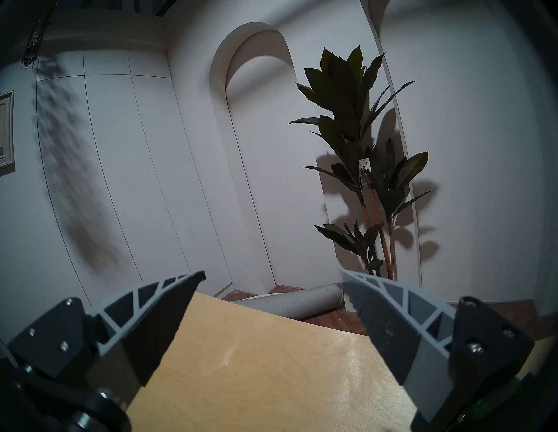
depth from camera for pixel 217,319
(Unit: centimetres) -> 52.6 centimetres
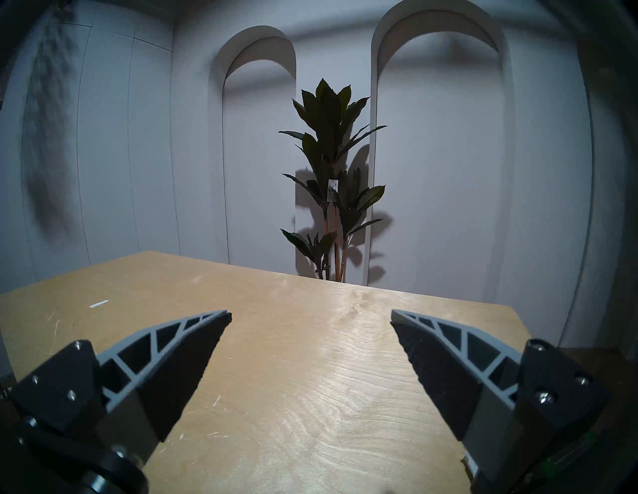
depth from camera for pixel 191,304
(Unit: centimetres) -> 49.8 centimetres
